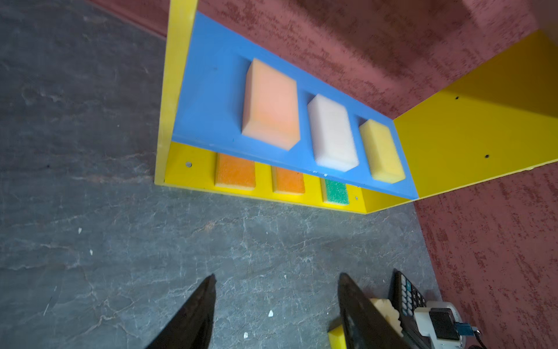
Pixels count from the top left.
Which statement about distance from the camera is false: the pale pink sponge at (270, 120) is nearer or the yellow sponge at (384, 161) is nearer? Format: JSON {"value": "the yellow sponge is nearer"}
Which horizontal direction in the camera image points from the pale pink sponge at (270, 120) toward the yellow sponge at (384, 161): right or left? Format: JSON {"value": "right"}
From the camera's own point of view, is the yellow sponge at (384, 161) toward its left or right? Format: JSON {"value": "right"}
